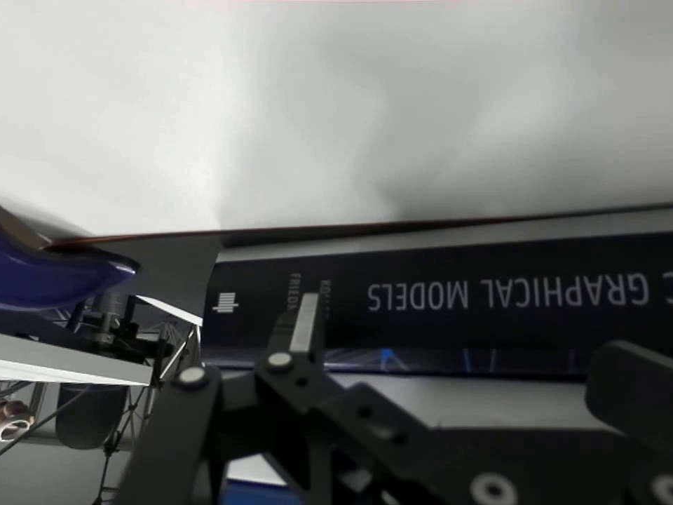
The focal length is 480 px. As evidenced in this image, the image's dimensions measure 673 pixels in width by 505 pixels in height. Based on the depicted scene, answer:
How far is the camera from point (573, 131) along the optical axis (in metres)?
0.108

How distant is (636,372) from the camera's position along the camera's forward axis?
0.376ft

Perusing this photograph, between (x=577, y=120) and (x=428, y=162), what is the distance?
37 mm

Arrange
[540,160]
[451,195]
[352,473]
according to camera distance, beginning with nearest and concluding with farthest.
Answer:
[352,473], [540,160], [451,195]

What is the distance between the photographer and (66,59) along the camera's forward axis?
10.1 cm

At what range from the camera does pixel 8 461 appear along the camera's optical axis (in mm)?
3323

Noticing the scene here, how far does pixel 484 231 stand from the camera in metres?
0.152

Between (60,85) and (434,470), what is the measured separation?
11.0cm

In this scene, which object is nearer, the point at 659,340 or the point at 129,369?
the point at 659,340

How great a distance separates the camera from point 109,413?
9.097 feet

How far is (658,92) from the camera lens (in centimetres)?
9.4

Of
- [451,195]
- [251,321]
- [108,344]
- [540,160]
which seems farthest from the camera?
[108,344]

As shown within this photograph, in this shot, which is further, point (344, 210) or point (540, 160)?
point (344, 210)

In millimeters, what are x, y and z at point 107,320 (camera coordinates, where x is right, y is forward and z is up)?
(-284, 612, -85)

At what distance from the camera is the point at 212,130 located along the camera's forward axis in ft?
0.396

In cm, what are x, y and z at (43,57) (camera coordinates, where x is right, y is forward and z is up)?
(-6.0, 10.1, 4.0)

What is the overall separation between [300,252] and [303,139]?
0.208ft

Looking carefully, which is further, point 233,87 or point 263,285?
point 263,285

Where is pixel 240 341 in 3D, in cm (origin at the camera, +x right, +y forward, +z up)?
(-3.5, 17.5, -3.2)

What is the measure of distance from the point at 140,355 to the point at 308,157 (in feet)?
2.048

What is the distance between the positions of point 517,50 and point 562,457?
0.072 m

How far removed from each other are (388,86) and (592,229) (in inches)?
3.14

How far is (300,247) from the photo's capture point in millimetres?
180
